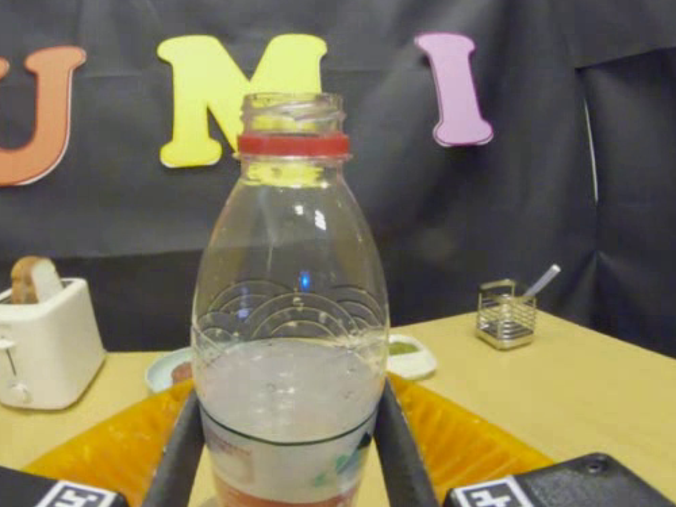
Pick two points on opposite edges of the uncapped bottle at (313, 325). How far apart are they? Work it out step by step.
Real size ≈ 5.1 cm
Edge pixels: (192, 319), (388, 329)
Apparent size = √((388 - 192)² + (329 - 319)²) = 196 px
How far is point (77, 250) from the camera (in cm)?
73.7
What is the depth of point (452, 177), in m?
0.906
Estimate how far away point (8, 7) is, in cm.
73.6
